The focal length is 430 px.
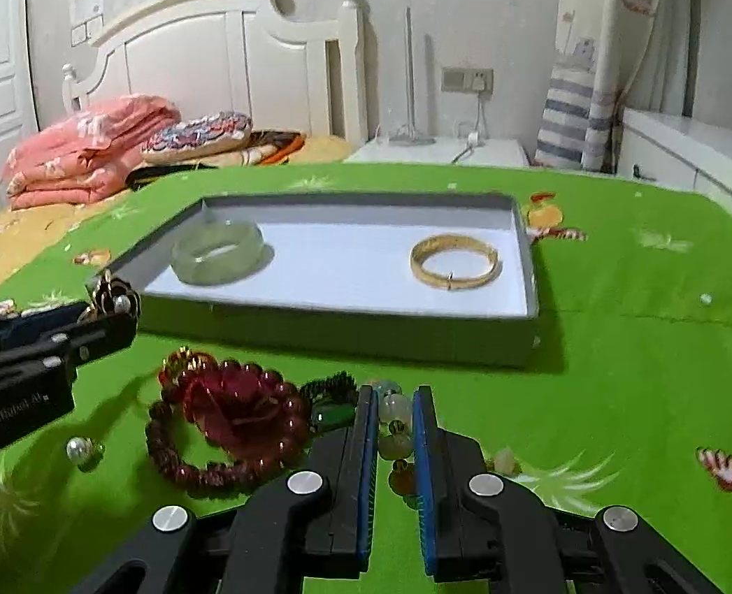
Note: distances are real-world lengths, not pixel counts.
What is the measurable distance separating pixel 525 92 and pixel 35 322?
1.453 metres

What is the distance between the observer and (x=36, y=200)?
128.6 cm

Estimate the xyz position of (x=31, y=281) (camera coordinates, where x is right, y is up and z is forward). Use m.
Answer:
(-0.354, 0.015, 0.355)

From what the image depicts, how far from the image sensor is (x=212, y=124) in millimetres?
1184

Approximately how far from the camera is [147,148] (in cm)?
115.3

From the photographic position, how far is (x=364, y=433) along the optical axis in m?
0.096

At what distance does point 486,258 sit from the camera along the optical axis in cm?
30.0

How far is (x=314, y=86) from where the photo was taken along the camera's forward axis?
4.542 feet

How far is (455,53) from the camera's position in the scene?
1.241 metres

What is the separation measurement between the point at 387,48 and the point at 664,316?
4.477ft

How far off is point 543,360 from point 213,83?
166.9cm

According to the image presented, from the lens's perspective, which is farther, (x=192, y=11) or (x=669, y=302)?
(x=192, y=11)

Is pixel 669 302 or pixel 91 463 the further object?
pixel 669 302

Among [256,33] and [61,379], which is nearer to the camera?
[61,379]

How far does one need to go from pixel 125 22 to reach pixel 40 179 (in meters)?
0.765

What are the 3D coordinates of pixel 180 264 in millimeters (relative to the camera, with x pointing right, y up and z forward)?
(-139, 24, 302)

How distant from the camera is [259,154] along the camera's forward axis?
1231 millimetres

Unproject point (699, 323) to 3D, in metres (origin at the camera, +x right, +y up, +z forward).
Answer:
(0.213, -0.018, 0.217)

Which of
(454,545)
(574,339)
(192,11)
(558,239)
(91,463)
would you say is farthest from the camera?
(192,11)

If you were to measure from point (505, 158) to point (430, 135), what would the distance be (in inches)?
14.60

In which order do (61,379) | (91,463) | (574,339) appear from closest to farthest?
1. (61,379)
2. (91,463)
3. (574,339)

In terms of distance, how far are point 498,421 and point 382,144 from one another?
128.4cm

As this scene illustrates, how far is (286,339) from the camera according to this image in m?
0.233
